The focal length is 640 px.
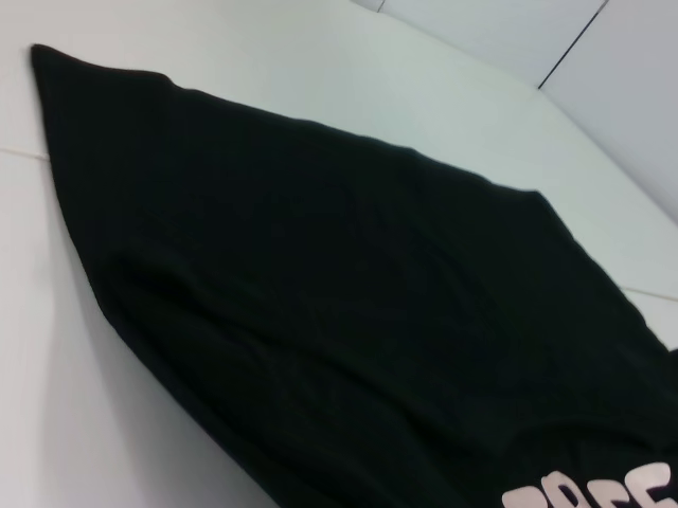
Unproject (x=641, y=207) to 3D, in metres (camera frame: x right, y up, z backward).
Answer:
(0.453, 0.074, -0.955)

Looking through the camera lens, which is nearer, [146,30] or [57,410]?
[57,410]

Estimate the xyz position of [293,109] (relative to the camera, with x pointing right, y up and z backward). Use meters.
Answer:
(-0.032, 0.127, -0.550)

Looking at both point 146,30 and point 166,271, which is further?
point 146,30

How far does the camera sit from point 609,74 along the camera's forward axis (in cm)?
112.8

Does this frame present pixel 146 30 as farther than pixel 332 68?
No

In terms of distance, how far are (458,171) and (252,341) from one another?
0.374 metres

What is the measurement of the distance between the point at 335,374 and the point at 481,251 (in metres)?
0.241

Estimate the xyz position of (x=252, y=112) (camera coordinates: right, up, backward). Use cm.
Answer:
(-6.0, 11.0, -48.8)

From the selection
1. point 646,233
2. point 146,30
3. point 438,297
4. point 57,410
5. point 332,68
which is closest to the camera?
point 57,410

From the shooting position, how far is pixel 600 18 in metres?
1.148

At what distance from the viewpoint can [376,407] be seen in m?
0.309

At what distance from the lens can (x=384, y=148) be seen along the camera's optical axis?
0.563 meters

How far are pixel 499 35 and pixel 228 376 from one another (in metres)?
0.991

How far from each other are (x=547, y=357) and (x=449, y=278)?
0.084 meters

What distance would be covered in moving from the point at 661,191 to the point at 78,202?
0.974m

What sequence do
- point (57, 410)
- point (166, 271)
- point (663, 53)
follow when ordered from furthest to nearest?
point (663, 53) → point (166, 271) → point (57, 410)

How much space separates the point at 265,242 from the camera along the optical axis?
0.375 meters

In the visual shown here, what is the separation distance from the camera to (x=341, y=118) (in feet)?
1.952

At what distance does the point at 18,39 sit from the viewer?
40.4 cm

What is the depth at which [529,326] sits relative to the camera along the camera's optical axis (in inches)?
18.27

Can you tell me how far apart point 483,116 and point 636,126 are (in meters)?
0.375

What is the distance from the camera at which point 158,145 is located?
0.386 metres
